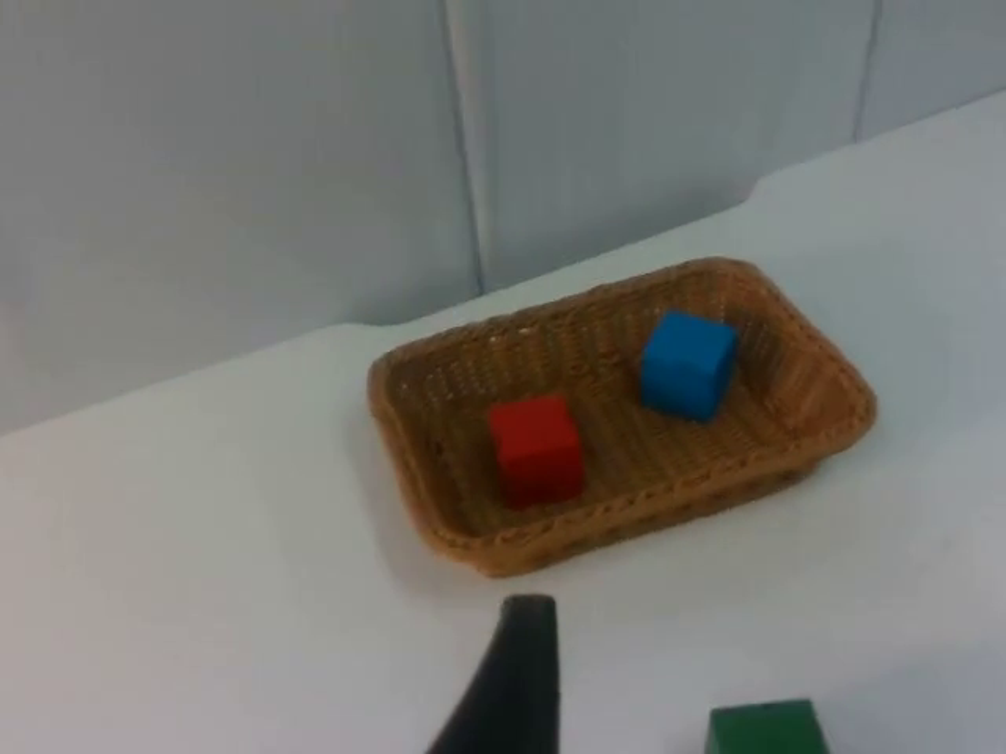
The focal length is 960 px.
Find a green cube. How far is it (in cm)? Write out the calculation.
Location: (780, 726)
Opposite edges: (709, 727), (819, 727)
Span in pixels = 819 - 709 = 110 px
True span: about 5.1 cm
Depth = focal length * true span / span in pixels = 960 * 5.1 / 110 = 44.5 cm
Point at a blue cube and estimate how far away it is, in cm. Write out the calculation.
Location: (689, 354)
Opposite edges: (673, 413), (699, 317)
Span in pixels = sqrt((699 - 673)^2 + (413 - 317)^2) = 99 px
True span: about 6.7 cm
Depth = focal length * true span / span in pixels = 960 * 6.7 / 99 = 65.0 cm
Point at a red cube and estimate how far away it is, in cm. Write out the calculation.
Location: (539, 456)
Opposite edges: (527, 399), (549, 501)
Span in pixels = sqrt((549 - 527)^2 + (501 - 399)^2) = 104 px
True span: about 6.6 cm
Depth = focal length * true span / span in pixels = 960 * 6.6 / 104 = 60.9 cm
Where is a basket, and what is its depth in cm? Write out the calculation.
Location: (797, 404)
Opposite edges: (398, 479), (830, 344)
Span in pixels = sqrt((830 - 398)^2 + (479 - 344)^2) = 453 px
True span: about 29.2 cm
Depth = focal length * true span / span in pixels = 960 * 29.2 / 453 = 61.9 cm
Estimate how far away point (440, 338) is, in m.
0.66
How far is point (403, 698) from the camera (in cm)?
53.6
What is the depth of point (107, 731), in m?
0.53
